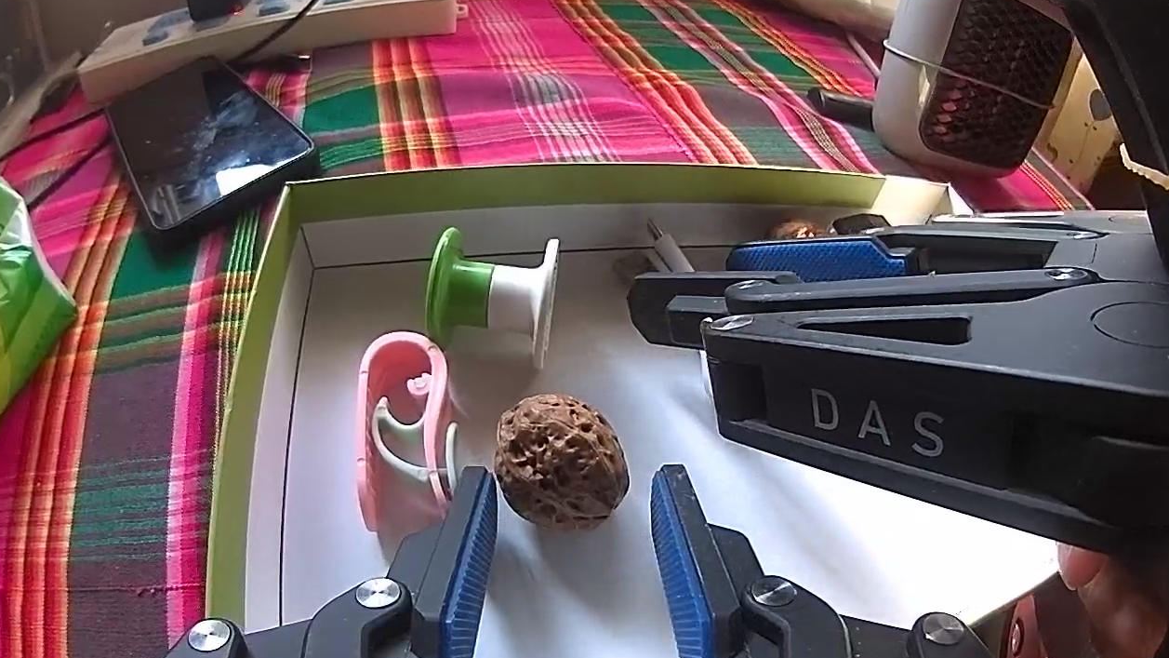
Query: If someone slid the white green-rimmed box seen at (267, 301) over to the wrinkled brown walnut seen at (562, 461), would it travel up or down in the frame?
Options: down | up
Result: down
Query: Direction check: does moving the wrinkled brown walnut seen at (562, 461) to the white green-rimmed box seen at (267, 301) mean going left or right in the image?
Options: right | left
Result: left
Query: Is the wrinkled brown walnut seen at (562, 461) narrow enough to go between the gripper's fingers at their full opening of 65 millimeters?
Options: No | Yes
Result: Yes
